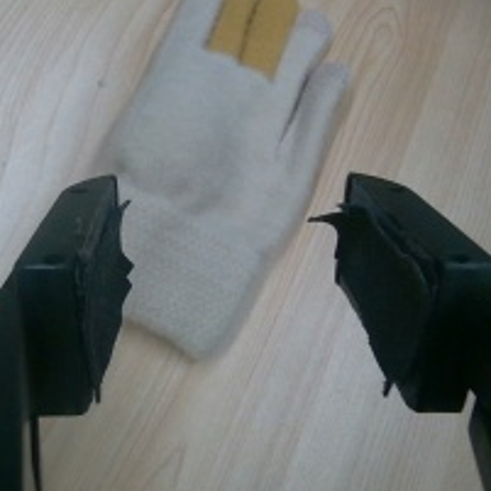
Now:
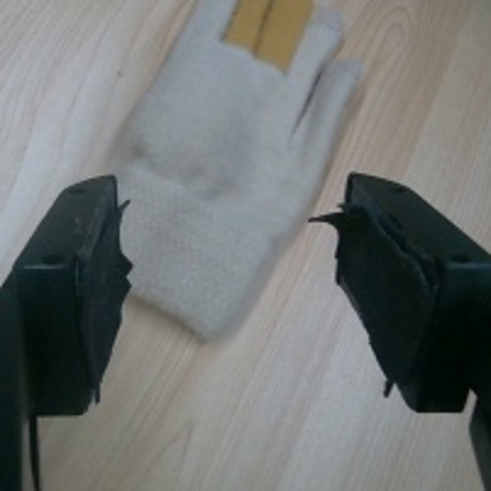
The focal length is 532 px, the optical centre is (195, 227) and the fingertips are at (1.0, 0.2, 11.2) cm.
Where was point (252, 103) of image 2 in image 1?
[238, 112]
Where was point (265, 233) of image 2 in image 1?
[253, 246]
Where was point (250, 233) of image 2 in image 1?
[238, 247]
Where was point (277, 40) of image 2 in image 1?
[262, 45]
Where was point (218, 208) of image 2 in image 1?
[205, 223]
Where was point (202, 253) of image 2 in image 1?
[190, 270]
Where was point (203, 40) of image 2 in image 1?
[186, 47]
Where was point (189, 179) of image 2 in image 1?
[174, 194]
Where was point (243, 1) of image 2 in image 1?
[226, 5]
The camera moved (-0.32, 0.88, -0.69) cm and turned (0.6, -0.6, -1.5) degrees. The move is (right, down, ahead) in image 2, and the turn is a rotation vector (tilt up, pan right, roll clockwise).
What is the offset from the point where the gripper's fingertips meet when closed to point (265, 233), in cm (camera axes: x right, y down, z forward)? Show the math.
Same point in image 1: (253, 246)
Lens distortion: small
Without the rotation = (253, 246) rotated by (-0.6, 0.6, 1.5) degrees = (258, 253)
Parallax in y = 253 - 233 = 20 px
Pixels from centre = 253 - 227 = 26 px
Depth = (focal length · move down - pixels from centre · move ahead) / parallax = (532 · 0.88 - 26 · (-0.69)) / 20 = (468.16 - (-17.94)) / 20 = 486.1 / 20 = 24.3 cm
Right of the camera = (x - centre x) · depth / focal length = (265 - 195) · 24.3 / 532 = 3.2 cm
Down from the camera = (y - centre y) · depth / focal length = (233 - 227) · 24.3 / 532 = 0.3 cm
Offset = (right, down, depth) - fingertips = (3.2, 0.3, 24.3) - (1.0, 0.2, 11.2) = (2.2, 0.1, 13.1) cm
Would the fingertips close on that exact spot? no
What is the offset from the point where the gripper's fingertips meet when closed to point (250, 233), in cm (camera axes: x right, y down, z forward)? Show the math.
Same point in image 1: (238, 247)
Lens distortion: small
Without the rotation = (238, 247) rotated by (-0.6, 0.6, 1.5) degrees = (243, 254)
Parallax in y = 254 - 233 = 21 px
Pixels from centre = 254 - 227 = 27 px
Depth = (focal length · move down - pixels from centre · move ahead) / parallax = (532 · 0.88 - 27 · (-0.69)) / 21 = (468.16 - (-18.63)) / 21 = 486.79 / 21 = 23.2 cm
Right of the camera = (x - centre x) · depth / focal length = (250 - 195) · 23.2 / 532 = 2.4 cm
Down from the camera = (y - centre y) · depth / focal length = (233 - 227) · 23.2 / 532 = 0.3 cm
Offset = (right, down, depth) - fingertips = (2.4, 0.3, 23.2) - (1.0, 0.2, 11.2) = (1.4, 0.1, 12.0) cm
Would the fingertips close on that exact spot? no
